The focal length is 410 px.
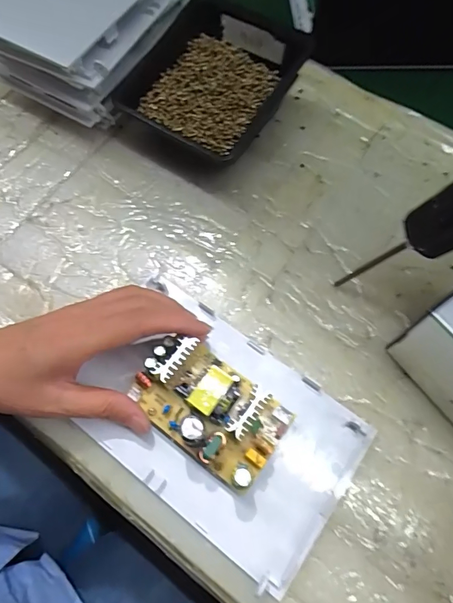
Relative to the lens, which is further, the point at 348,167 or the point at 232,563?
the point at 348,167

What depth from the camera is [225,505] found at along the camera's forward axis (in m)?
0.264

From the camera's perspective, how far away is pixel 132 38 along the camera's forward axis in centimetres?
36.6

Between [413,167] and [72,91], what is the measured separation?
312 mm

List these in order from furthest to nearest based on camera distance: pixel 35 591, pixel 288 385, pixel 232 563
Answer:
pixel 35 591 > pixel 288 385 > pixel 232 563

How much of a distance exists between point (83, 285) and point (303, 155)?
0.230 metres

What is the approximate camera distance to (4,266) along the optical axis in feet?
1.077

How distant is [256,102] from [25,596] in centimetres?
47.0

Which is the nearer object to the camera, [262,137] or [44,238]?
[44,238]

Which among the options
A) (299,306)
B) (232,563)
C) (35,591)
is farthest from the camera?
(35,591)

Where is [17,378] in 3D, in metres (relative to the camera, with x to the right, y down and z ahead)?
(-0.125, 0.046, 0.246)

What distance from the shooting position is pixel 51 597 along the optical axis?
0.369m

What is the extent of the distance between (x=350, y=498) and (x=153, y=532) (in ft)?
0.418

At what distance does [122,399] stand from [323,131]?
30.5 cm

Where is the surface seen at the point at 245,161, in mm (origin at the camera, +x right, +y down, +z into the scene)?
(17, -129, 377)

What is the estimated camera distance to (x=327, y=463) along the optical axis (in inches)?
10.83

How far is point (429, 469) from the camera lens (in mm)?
277

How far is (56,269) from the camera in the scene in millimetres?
329

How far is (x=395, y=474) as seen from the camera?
0.274 meters

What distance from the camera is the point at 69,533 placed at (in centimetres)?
43.0

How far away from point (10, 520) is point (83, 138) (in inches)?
15.22

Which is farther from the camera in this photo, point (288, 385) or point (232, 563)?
point (288, 385)

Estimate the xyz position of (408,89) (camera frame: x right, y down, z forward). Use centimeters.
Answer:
(19.9, -23.2, 45.2)
